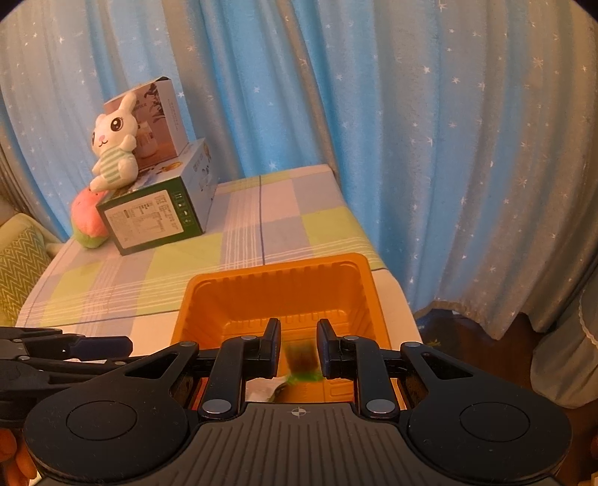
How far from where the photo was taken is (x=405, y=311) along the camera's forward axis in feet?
1.070

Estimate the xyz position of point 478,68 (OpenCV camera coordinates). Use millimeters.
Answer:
(449, -473, 465)

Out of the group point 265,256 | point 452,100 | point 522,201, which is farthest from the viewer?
point 522,201

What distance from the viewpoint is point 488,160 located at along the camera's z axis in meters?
0.626

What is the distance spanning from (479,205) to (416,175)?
0.882ft

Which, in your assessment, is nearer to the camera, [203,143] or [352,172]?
[203,143]

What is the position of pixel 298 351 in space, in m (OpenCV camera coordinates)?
(0.001, 0.106, 0.312)

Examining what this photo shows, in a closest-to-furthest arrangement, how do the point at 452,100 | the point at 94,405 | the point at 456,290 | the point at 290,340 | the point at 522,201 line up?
1. the point at 94,405
2. the point at 290,340
3. the point at 452,100
4. the point at 522,201
5. the point at 456,290

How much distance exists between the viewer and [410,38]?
44.7 cm

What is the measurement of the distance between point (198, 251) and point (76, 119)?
31.50 inches

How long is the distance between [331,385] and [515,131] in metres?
0.787

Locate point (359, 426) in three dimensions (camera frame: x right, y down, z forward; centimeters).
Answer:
(1.3, 3.5, 5.1)

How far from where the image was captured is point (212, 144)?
66.4cm

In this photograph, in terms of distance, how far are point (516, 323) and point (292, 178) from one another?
120.7 centimetres

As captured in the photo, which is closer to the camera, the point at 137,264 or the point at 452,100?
the point at 137,264

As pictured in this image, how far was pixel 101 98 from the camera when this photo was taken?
2.093ft

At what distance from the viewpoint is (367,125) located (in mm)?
663

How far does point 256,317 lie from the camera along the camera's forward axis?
1.160ft

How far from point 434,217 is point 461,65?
46.7 cm

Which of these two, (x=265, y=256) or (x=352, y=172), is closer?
(x=265, y=256)

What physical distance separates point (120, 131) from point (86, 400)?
0.545m

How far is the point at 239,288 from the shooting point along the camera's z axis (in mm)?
335

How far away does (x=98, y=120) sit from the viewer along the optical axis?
0.446 m
